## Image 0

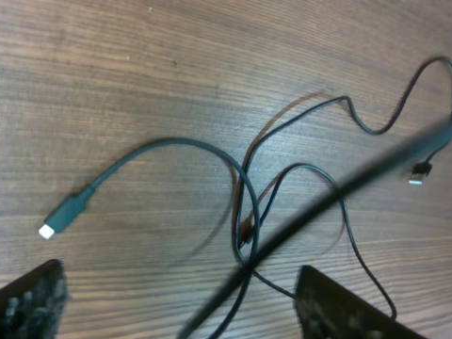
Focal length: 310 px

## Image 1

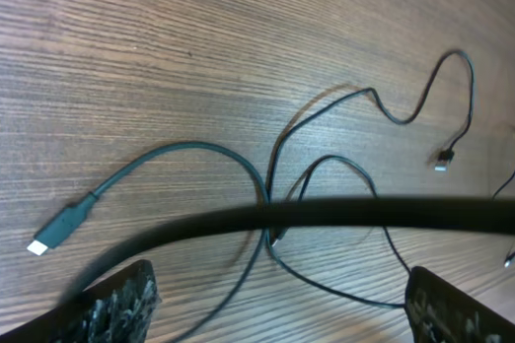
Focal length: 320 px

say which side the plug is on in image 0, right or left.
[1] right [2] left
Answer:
[1] right
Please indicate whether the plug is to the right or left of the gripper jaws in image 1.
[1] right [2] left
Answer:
[2] left
